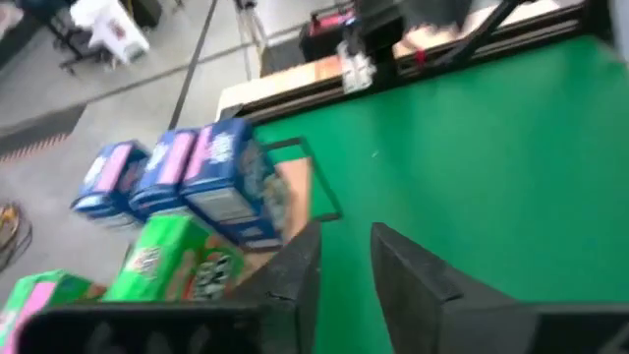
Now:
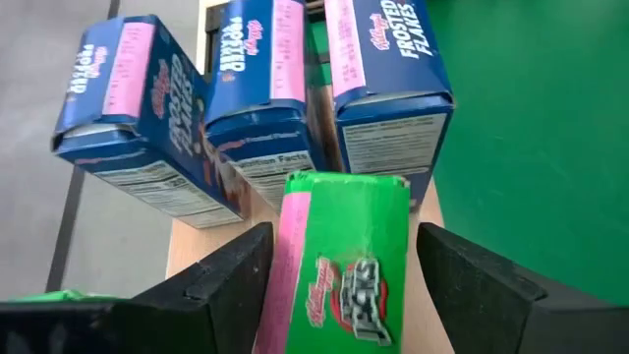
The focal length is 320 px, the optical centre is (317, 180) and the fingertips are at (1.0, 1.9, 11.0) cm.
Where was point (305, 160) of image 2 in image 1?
[190, 211]
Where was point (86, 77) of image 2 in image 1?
[94, 172]
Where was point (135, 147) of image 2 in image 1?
[107, 206]
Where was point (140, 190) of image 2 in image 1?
[115, 231]
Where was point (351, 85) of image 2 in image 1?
[193, 174]
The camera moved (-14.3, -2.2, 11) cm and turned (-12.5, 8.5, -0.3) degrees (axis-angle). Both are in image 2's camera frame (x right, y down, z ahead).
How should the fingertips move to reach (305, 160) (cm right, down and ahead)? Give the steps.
In image 1: (190, 211)
Lens distortion: small
Corrected for the turn = (190, 211) rotated by (12.5, -8.5, 0.3) degrees = (131, 140)
Shift in x = 131 - 305 = -174 px
Pixels from centre = 131 - 317 = -186 px
Depth = (focal length · move right - pixels from centre · move ahead) / shift = (320 · (-14.3) - (-186) · 11) / (-174) = (-4576 - (-2046)) / (-174) = -2530 / (-174) = 14.5 cm
Right of the camera = (x - centre x) · depth / focal length = (305 - 317) · 14.5 / 320 = -0.5 cm
Down from the camera = (y - centre y) · depth / focal length = (160 - 180) · 14.5 / 320 = -0.9 cm
Offset = (right, down, depth) - fingertips = (-0.5, -0.9, 14.5) - (1.0, 1.9, 11.0) = (-1.5, -2.8, 3.5) cm
Between the fingers? no
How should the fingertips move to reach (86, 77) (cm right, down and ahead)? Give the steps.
In image 1: (94, 172)
Lens distortion: small
Corrected for the turn = (94, 172) rotated by (12.5, -8.5, 0.3) degrees = (5, 93)
Shift in x = 5 - 86 = -81 px
Pixels from centre = 5 - 317 = -312 px
Depth = (focal length · move right - pixels from centre · move ahead) / shift = (320 · (-14.3) - (-312) · 11) / (-81) = (-4576 - (-3432)) / (-81) = -1144 / (-81) = 14.1 cm
Right of the camera ≈ -10.3 cm
Down from the camera ≈ -4.6 cm
Offset = (right, down, depth) - fingertips = (-10.3, -4.6, 14.1) - (1.0, 1.9, 11.0) = (-11.3, -6.5, 3.1) cm
Between the fingers? no
